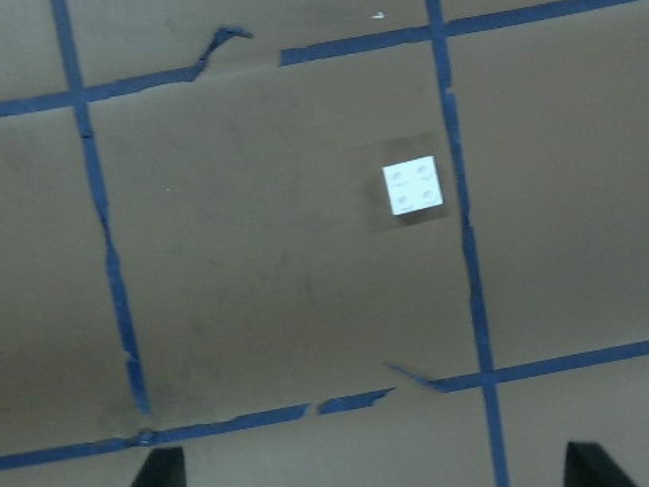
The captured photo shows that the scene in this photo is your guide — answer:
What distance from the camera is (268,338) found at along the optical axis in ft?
1.40

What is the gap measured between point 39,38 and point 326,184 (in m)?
0.21

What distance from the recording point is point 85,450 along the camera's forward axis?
0.43m

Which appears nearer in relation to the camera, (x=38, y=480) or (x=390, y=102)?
(x=390, y=102)

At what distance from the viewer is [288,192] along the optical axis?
1.356 ft

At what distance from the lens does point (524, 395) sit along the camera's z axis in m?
0.43

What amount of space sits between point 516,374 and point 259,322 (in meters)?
0.18

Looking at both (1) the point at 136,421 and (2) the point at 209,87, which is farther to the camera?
(1) the point at 136,421

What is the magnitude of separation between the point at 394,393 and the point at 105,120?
26.8 centimetres

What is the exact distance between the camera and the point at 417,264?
41.9cm

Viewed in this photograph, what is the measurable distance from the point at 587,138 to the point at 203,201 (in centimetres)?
26.0

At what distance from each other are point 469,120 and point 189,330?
236mm

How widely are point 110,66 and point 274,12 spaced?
11.2 centimetres

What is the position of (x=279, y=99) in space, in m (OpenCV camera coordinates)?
(-0.030, -0.094, 0.406)

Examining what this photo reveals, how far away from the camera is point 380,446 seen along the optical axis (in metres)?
0.43

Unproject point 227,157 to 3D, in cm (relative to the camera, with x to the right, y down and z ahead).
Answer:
(-6.4, -5.7, 41.1)

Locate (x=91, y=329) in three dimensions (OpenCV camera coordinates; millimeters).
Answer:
(-158, 58, 424)

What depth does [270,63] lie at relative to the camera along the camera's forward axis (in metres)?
0.40

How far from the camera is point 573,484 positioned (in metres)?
0.14

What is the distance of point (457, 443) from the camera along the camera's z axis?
1.426 ft
